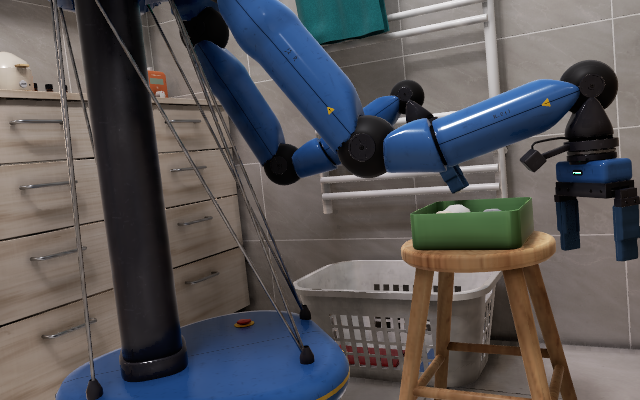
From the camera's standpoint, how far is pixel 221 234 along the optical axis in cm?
207.1

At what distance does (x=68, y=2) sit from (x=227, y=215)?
113.4cm

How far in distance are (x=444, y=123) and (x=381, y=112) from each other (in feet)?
1.353

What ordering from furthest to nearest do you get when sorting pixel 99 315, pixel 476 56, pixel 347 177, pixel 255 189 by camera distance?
pixel 255 189, pixel 347 177, pixel 476 56, pixel 99 315

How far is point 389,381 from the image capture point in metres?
1.554

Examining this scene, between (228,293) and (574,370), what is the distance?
1.186 metres

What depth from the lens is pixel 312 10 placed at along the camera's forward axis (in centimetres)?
170.7

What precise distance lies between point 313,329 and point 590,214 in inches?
36.01

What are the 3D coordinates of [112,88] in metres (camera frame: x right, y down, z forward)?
(-0.366, -0.197, 0.987)

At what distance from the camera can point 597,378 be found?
4.732 ft

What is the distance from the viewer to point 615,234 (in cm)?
74.4

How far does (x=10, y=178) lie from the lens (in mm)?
1365

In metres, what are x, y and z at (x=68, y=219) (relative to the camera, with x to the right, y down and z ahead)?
(-0.675, 0.052, 1.502)

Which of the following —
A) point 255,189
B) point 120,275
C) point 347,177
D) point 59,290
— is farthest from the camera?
point 255,189

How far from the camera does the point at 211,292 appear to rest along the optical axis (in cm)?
200.5

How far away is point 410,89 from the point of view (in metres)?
1.196

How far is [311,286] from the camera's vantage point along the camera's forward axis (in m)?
1.748

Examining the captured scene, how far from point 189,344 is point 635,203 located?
89.4 centimetres

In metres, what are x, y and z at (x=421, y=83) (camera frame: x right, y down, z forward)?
(0.325, -0.373, 1.792)

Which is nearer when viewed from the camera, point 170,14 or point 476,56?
point 476,56

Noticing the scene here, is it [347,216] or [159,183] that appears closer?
[159,183]

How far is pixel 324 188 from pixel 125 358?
3.270ft
